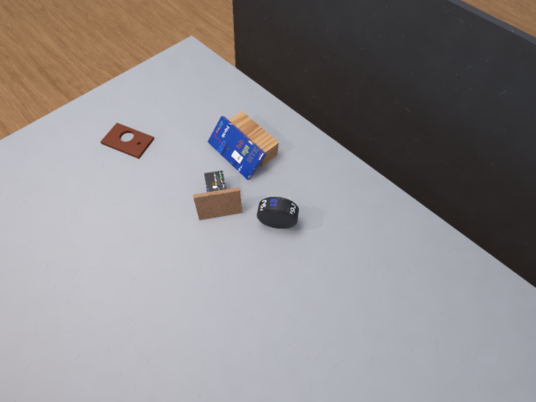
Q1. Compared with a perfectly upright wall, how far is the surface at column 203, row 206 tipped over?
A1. roughly 14°

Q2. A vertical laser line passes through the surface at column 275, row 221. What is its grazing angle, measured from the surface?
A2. roughly 0°

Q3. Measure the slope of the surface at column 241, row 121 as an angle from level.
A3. roughly 0°

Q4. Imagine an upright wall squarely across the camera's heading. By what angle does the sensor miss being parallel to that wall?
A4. roughly 62°

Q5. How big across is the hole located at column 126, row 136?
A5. roughly 3 centimetres

